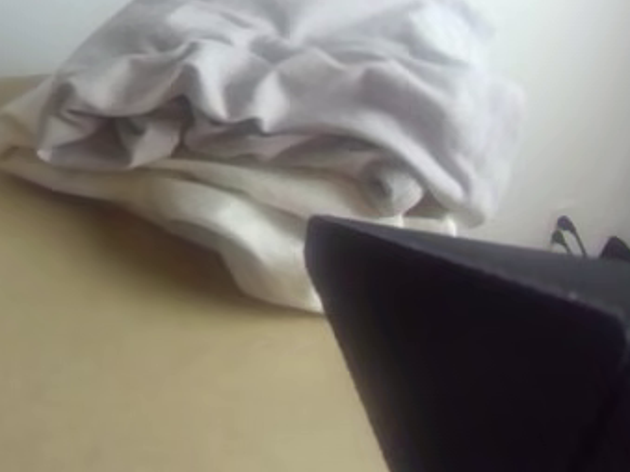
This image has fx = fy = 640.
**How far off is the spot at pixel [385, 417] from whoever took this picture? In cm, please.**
Approximately 9.5 cm.

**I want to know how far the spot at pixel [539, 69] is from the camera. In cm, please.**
Its depth is about 103.5 cm.

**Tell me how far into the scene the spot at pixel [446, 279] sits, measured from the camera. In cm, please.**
About 7.9 cm.

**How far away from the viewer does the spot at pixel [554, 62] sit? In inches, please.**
Around 41.1 in.

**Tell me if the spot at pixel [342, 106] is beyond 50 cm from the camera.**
no

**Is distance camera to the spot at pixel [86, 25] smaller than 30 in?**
yes

